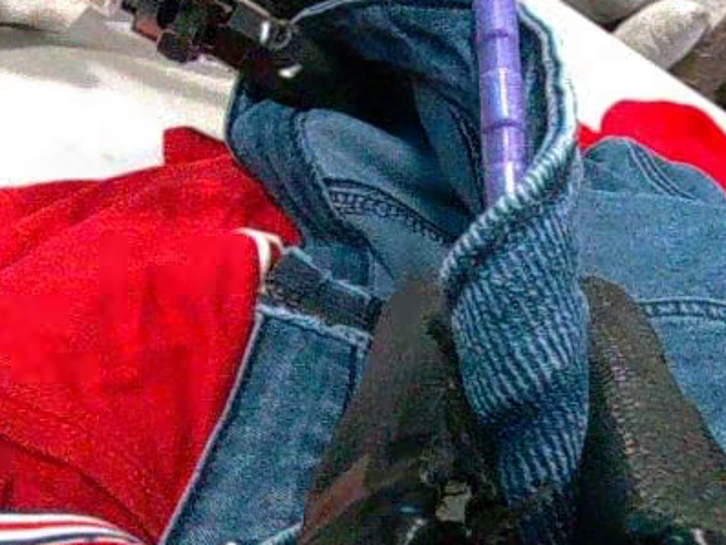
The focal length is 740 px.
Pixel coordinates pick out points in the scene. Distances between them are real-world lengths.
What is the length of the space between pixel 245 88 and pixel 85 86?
0.108m

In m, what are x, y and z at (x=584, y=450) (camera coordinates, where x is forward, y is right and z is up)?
(0.063, 0.019, -0.015)

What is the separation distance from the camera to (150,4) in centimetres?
27.4

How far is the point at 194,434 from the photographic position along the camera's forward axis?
7.73 inches

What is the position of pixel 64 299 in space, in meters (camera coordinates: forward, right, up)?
(0.204, -0.078, -0.007)

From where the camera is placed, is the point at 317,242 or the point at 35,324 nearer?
the point at 35,324

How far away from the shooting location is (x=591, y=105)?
1.794 ft

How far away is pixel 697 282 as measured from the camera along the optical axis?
24.7 cm

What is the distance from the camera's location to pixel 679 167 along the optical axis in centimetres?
36.4

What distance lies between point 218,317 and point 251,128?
8.3 centimetres

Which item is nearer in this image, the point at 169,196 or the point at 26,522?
the point at 26,522

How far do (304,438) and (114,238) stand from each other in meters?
0.087

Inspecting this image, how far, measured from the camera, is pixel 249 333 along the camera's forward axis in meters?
0.219

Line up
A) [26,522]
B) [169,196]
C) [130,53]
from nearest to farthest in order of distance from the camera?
[26,522]
[169,196]
[130,53]

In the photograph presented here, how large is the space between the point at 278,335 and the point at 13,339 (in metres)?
0.067

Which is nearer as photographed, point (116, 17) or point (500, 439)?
point (500, 439)

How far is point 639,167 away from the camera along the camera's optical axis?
350 millimetres

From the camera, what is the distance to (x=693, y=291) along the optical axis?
0.241 m

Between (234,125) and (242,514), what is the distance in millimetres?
147

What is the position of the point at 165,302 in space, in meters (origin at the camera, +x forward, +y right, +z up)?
(0.215, -0.055, -0.008)

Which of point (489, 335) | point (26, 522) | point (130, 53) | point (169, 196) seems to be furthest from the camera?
point (130, 53)

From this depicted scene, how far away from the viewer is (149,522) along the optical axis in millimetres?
175
